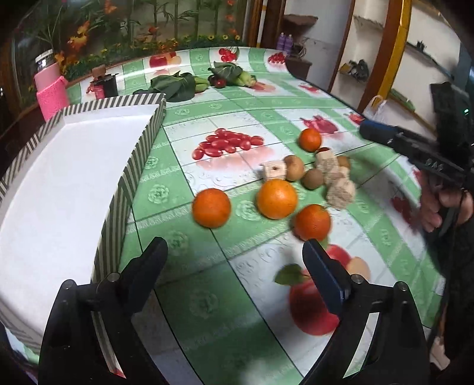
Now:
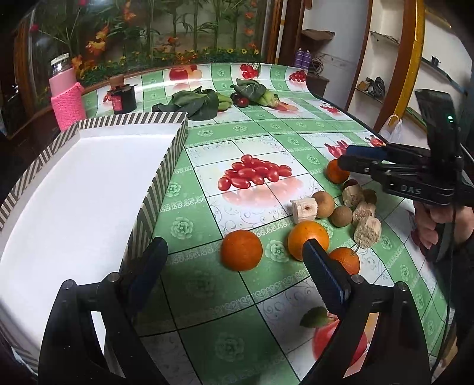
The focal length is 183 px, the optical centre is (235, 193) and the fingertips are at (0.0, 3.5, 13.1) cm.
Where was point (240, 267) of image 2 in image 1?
[212, 225]
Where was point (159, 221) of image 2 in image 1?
[138, 190]
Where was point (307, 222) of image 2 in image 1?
[275, 181]
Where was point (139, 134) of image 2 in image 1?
[119, 115]
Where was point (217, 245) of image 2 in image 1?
[190, 206]
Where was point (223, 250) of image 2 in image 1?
[195, 210]
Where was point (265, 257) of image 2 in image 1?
[236, 216]
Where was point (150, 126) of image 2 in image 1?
[130, 108]
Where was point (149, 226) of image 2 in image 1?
[129, 194]
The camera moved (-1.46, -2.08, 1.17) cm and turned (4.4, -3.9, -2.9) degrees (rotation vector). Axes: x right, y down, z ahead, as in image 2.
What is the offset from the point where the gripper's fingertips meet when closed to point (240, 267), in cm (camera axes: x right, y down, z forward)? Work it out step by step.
Match in image 1: (212, 225)
Lens distortion: too large to triangulate
Depth ≈ 12.1 cm
Right of the camera ≈ 0.4 cm
Down from the camera ≈ 5.2 cm
Offset = (right, down, depth) − fingertips = (0.4, 5.2, 12.1) − (0.0, 3.5, 13.1) = (0.4, 1.7, -1.0) cm
Between the fingers? maybe
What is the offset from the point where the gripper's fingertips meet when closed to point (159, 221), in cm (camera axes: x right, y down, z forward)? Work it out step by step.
Match in image 1: (138, 190)
Lens distortion: too large to triangulate
Depth ≈ 15.5 cm
Right of the camera ≈ -6.9 cm
Down from the camera ≈ 2.5 cm
Offset = (right, down, depth) − fingertips = (-6.9, 2.5, 15.5) − (0.0, 3.5, 13.1) = (-6.9, -1.0, 2.4) cm
Between the fingers? no
